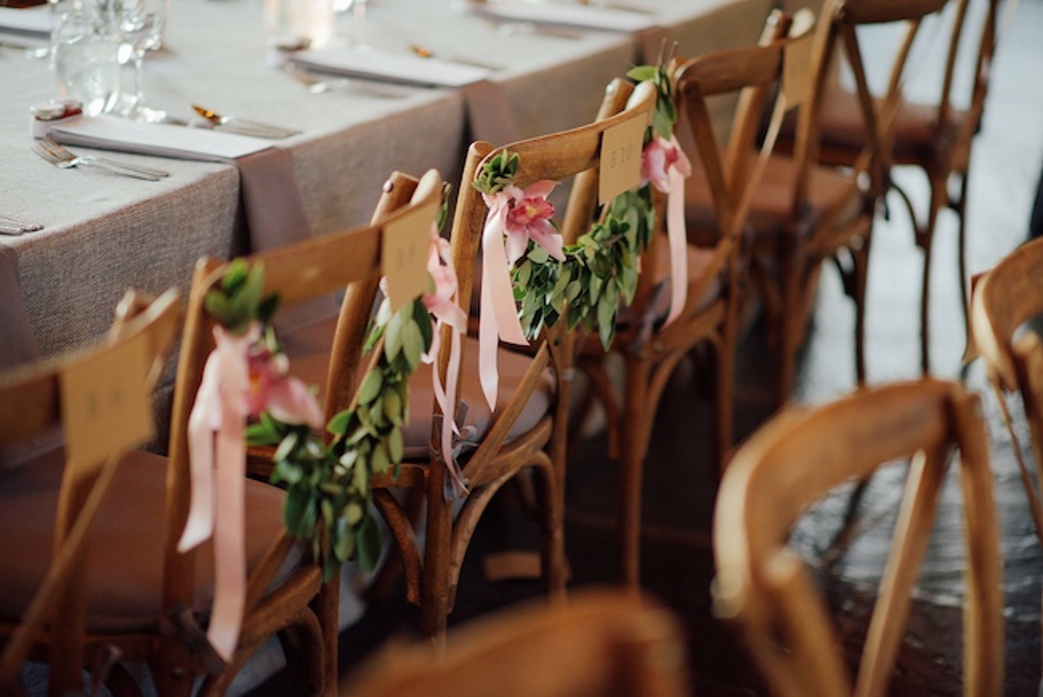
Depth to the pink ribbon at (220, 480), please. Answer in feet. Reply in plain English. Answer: The estimated depth of the pink ribbon at (220, 480) from the camera is 6.7 ft.
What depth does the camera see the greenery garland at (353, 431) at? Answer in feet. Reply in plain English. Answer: From where the picture was taken, the greenery garland at (353, 431) is about 7.4 ft away.
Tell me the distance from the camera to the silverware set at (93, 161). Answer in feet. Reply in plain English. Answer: The silverware set at (93, 161) has a depth from the camera of 8.5 ft.
